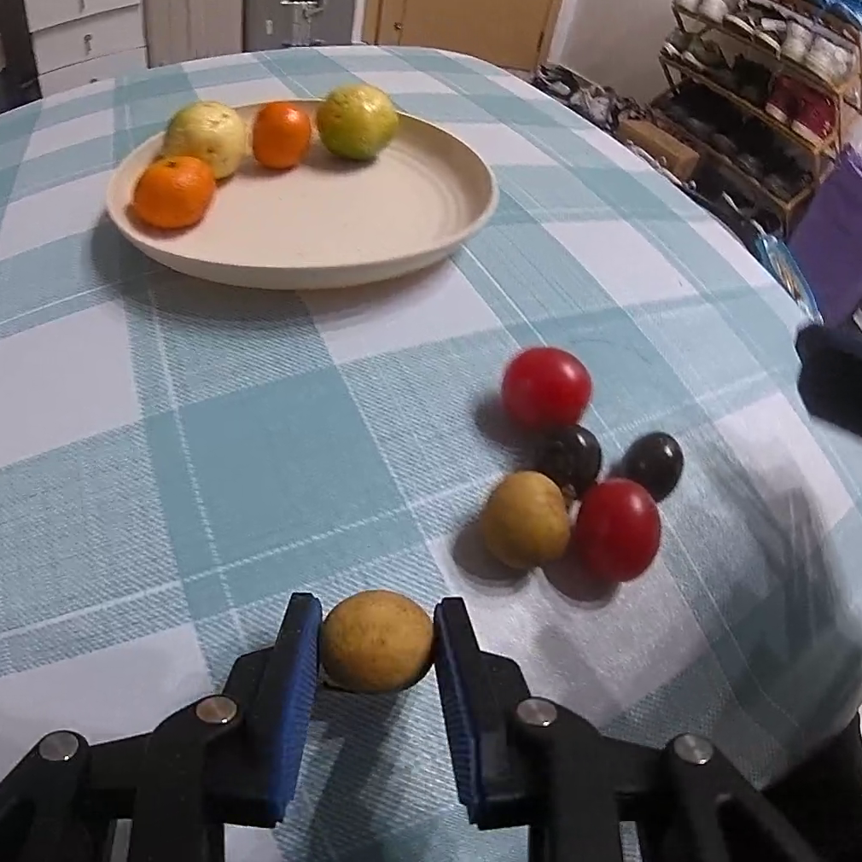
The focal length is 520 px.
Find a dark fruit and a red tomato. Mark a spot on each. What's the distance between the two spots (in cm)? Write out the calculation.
Dark fruit: pixel (654, 462), depth ≈ 17.2 cm
Red tomato: pixel (544, 388), depth ≈ 17.8 cm
Difference across the image ≈ 4.9 cm
Depth difference = 17.8 − 17.2 = 0.6 cm
Distance = √(difference across the image² + depth difference²) = √(4.9² + 0.6²) = 4.9 cm
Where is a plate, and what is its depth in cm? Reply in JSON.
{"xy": [322, 223], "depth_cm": 25.3}
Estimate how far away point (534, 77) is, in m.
1.92
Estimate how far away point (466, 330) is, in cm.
22.7
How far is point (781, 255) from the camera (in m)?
0.79
